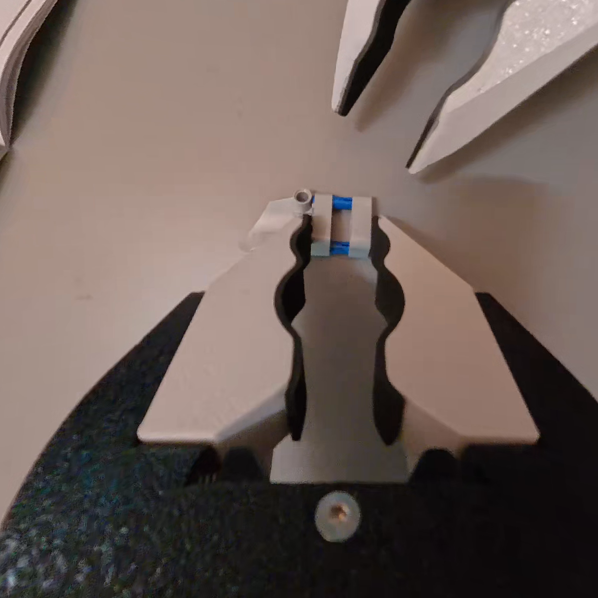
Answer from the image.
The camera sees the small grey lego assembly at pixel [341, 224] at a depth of 14.7 cm.
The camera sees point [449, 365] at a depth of 7.5 cm.
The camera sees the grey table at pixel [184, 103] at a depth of 15.5 cm.
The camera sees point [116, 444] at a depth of 6.9 cm.
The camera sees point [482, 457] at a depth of 6.1 cm.
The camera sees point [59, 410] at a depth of 17.4 cm.
